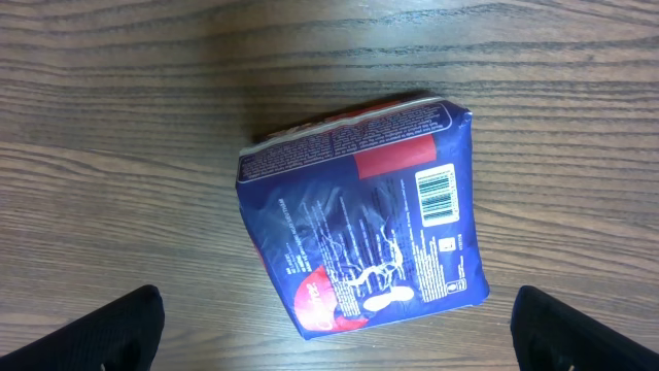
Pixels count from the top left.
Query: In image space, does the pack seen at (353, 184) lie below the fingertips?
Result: No.
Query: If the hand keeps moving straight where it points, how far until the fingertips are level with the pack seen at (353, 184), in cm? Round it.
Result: 7cm ahead.
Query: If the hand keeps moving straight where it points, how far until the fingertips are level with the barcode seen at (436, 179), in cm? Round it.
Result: 7cm ahead.
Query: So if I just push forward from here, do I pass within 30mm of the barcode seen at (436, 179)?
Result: no
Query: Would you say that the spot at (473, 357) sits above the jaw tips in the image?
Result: No.
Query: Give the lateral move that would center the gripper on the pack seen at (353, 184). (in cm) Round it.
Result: Looks like 1cm right.
